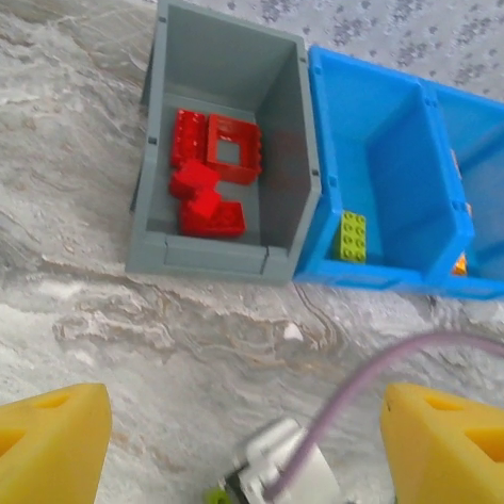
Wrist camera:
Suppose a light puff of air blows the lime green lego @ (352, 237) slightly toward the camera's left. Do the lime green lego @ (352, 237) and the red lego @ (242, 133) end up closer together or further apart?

Closer together.

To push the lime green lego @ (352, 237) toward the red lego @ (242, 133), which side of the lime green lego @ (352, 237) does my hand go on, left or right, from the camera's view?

Right.

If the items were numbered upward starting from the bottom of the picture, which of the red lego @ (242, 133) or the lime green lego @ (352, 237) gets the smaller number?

The lime green lego.

